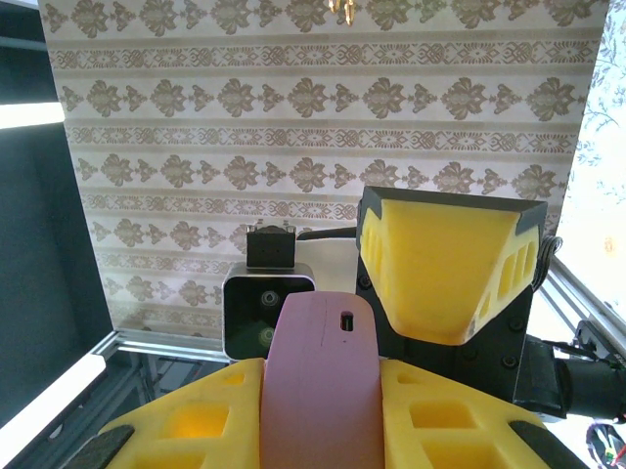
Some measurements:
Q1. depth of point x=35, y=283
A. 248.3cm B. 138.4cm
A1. A

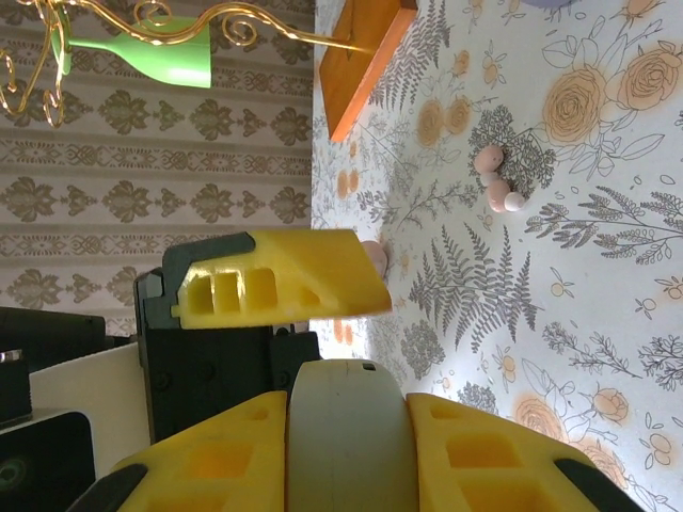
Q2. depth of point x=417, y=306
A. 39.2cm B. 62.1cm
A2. A

